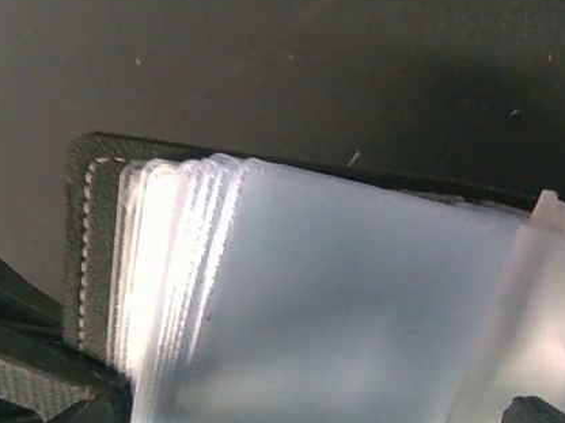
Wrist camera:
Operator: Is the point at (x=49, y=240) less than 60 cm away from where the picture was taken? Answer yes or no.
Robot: Yes
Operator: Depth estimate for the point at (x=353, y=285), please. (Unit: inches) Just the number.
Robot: 3.9
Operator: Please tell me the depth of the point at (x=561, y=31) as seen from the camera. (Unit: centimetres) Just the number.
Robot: 11.0
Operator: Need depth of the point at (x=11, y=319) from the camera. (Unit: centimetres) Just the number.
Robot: 10.9
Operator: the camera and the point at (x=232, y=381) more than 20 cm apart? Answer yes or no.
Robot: No
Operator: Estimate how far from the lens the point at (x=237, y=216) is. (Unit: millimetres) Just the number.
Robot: 91
